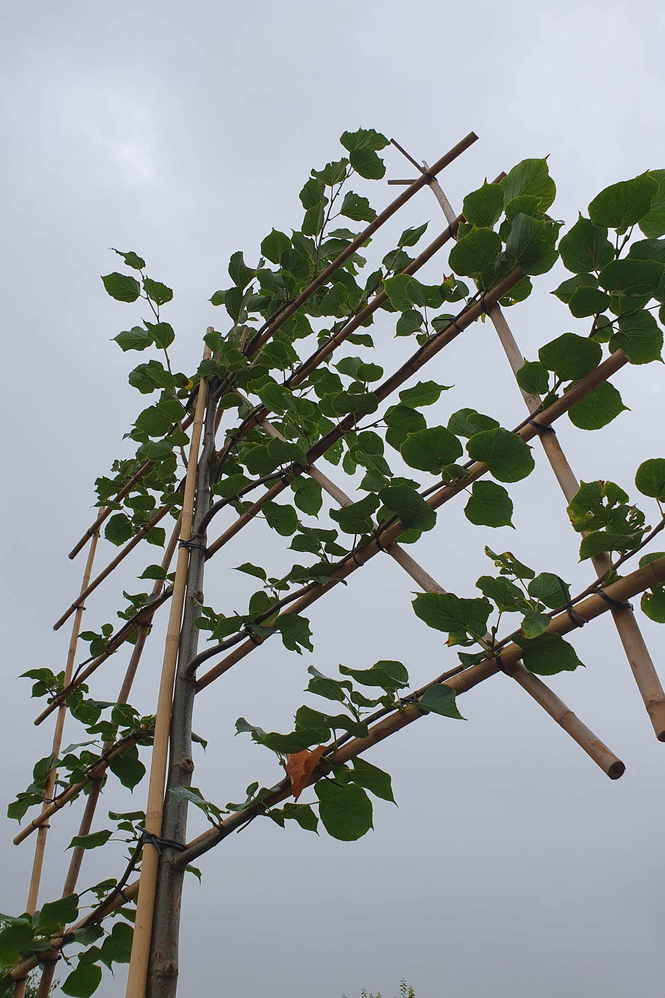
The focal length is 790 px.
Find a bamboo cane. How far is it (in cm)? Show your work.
Pixel: (433, 503)
Endpoints: (197, 686), (624, 354)
Apparent span = √((624 - 197)² + (686 - 354)²) = 541 px
Real span ≈ 68.8 cm
Distance = focal length × real span / apparent span = 790 × 68.8 / 541 = 100.5 cm
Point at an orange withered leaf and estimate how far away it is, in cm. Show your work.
Pixel: (302, 767)
Endpoints: (293, 798), (318, 745)
Apparent span = √((318 - 293)² + (798 - 745)²) = 59 px
Real span ≈ 7.2 cm
Distance = focal length × real span / apparent span = 790 × 7.2 / 59 = 96.4 cm
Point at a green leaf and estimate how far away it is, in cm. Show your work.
Pixel: (452, 612)
Endpoints: (412, 605), (486, 618)
Apparent span = √((486 - 412)² + (618 - 605)²) = 75 px
Real span ≈ 8.6 cm
Distance = focal length × real span / apparent span = 790 × 8.6 / 75 = 90.6 cm
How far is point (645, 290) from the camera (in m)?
0.91
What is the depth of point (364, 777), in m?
0.99
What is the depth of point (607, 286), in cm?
91.6
